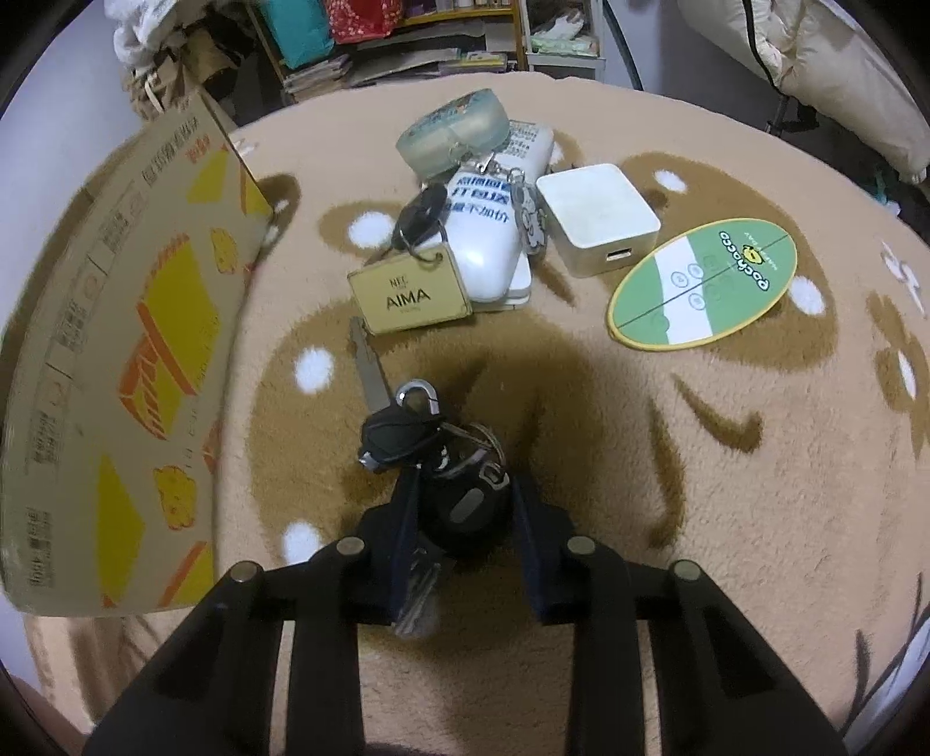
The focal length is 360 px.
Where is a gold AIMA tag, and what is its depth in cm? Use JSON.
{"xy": [410, 297], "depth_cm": 13.6}
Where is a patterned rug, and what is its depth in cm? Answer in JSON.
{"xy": [727, 524], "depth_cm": 10.0}
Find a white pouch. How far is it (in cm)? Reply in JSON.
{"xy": [492, 245], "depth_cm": 12.7}
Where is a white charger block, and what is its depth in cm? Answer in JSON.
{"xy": [599, 218], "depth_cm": 13.4}
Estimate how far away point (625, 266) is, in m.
0.146
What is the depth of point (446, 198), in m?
0.129
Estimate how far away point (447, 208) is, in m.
0.131
